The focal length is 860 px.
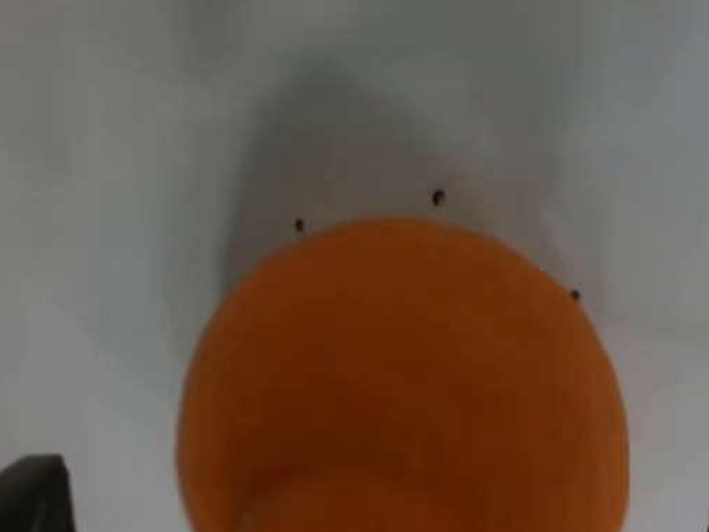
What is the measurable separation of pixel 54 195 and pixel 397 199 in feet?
0.230

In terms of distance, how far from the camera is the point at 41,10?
0.566 feet

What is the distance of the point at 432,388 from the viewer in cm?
12.2

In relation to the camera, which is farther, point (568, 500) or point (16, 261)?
point (16, 261)

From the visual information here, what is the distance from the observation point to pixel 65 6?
0.172m

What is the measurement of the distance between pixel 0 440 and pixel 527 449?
121 mm

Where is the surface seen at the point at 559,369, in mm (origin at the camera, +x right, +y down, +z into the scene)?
(32, 16, 133)

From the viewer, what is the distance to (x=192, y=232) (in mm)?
177

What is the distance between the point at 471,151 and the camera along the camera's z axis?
0.170 metres

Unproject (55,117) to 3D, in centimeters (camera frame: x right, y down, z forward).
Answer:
(-6.0, -3.0, 17.5)

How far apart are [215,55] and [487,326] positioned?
3.18 inches

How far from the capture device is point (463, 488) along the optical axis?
11.7 centimetres

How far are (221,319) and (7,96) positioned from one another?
0.236 feet

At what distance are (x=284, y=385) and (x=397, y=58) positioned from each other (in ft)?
0.243

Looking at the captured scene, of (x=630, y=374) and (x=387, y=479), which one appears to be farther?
(x=630, y=374)

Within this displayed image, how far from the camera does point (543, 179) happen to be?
170 millimetres

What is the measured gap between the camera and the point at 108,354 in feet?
0.599

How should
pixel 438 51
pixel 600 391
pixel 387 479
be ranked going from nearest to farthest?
pixel 387 479 < pixel 600 391 < pixel 438 51

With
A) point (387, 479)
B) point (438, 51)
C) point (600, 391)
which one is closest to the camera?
point (387, 479)

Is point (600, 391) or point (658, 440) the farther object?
point (658, 440)

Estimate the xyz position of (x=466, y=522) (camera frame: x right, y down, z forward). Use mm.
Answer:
(15, 35, 116)

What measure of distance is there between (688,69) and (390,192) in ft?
0.198

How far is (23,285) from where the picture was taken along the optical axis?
7.15 inches
